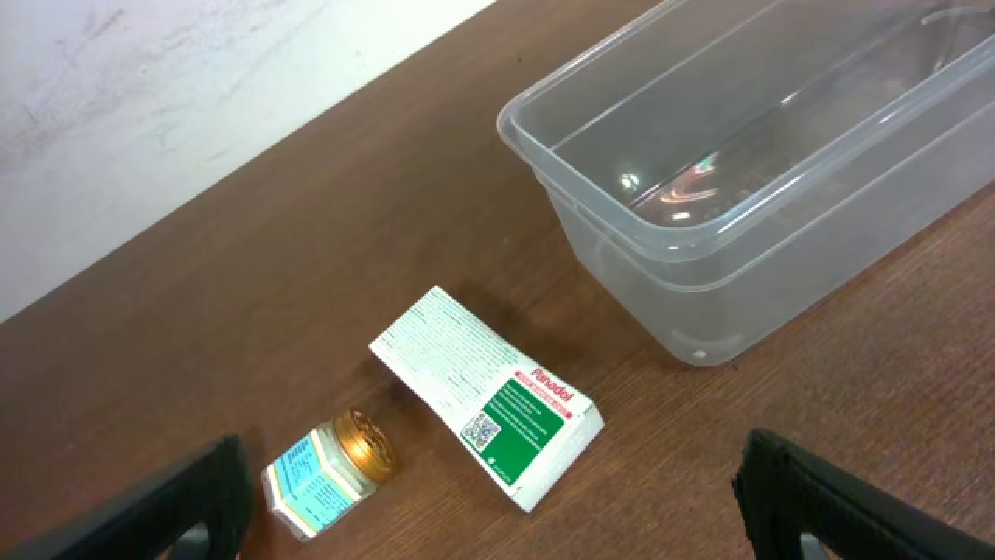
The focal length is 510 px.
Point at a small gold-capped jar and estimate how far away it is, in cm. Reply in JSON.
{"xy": [336, 465], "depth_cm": 22.3}
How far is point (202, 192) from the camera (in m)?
0.566
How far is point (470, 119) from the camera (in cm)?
44.7
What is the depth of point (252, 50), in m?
0.515
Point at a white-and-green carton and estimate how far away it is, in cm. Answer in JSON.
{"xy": [523, 420], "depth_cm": 21.2}
